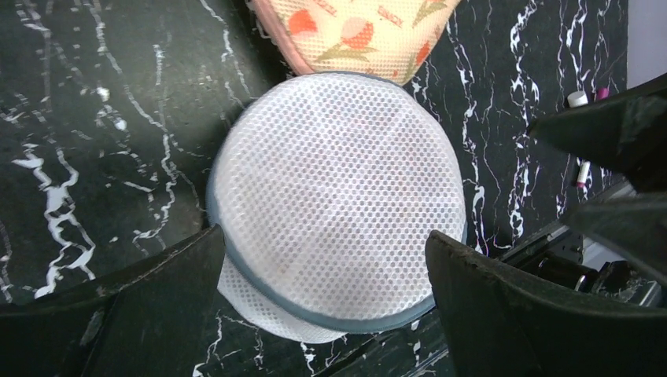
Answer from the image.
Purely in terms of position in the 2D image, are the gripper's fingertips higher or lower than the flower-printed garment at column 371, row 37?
In the 2D image, the gripper's fingertips appear lower than the flower-printed garment at column 371, row 37.

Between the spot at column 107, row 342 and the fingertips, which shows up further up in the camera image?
In the camera image, the fingertips appear further up.

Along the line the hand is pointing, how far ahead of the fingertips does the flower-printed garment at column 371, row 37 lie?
6.5 inches more.

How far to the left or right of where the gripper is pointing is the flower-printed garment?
Should be 1.3 inches to the right.

